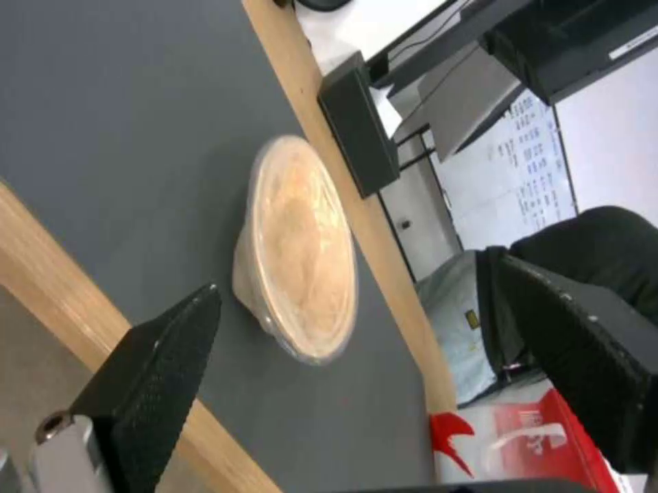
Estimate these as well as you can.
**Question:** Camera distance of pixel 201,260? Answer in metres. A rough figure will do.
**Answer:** 0.26 metres.

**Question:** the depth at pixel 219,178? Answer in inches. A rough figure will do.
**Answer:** 12 inches.

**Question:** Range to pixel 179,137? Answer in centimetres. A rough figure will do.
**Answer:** 28 centimetres.

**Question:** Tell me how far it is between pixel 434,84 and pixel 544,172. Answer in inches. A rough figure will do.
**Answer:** 42 inches.

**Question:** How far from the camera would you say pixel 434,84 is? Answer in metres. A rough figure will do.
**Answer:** 1.80 metres.

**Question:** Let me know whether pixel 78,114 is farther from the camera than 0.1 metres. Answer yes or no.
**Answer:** Yes.

